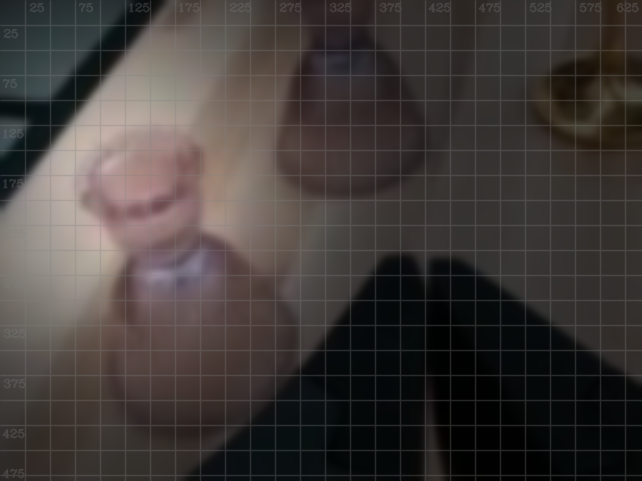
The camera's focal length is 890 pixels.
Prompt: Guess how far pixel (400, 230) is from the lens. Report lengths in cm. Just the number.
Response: 35.7

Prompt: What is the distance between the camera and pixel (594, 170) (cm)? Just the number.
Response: 36.6

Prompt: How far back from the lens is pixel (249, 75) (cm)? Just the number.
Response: 45.0

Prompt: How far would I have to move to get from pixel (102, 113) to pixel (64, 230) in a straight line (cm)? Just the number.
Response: 8.1

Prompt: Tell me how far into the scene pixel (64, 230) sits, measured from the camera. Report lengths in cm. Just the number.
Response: 38.5

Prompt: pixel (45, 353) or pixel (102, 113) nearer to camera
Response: pixel (45, 353)

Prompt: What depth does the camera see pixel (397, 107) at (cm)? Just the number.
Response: 37.3

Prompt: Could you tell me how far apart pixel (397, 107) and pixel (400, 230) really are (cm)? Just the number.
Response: 5.5

